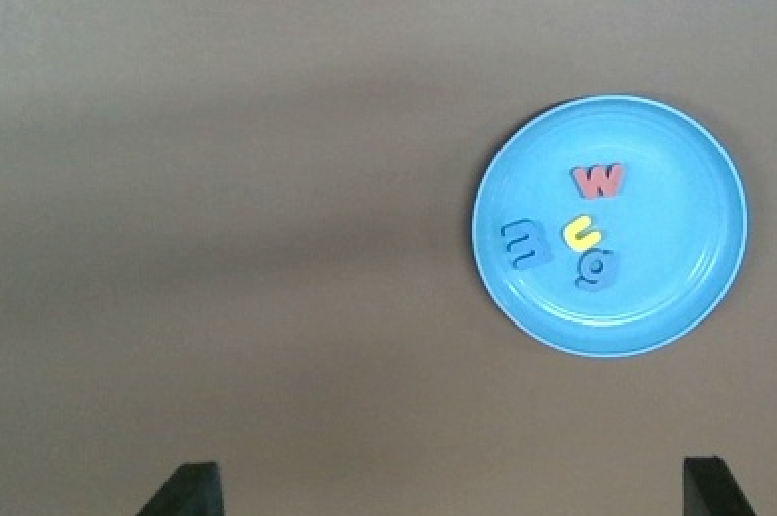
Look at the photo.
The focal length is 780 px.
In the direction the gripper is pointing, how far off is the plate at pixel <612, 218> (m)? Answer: 0.417
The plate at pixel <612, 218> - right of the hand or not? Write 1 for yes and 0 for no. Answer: 1
